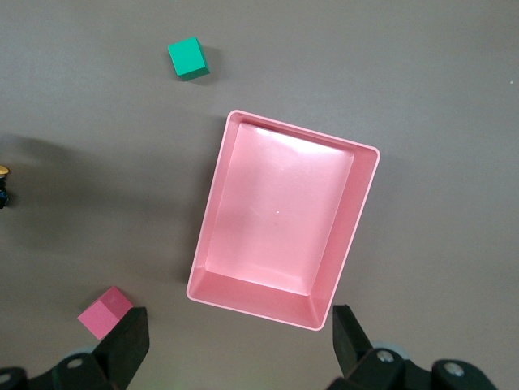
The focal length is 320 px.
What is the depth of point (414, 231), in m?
0.599
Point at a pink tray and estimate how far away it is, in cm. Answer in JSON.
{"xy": [290, 186], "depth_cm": 58.8}
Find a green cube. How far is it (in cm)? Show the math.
Pixel: (190, 62)
Edges: (174, 64), (203, 54)
Size in pixels = sqrt((203 - 174)**2 + (64 - 54)**2) = 31 px
Physical size ~ 5.0 cm
Depth = focal length * physical size / size in pixels = 320 * 5.0 / 31 = 51.6 cm
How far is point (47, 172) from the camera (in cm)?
59.1
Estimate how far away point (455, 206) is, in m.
0.589
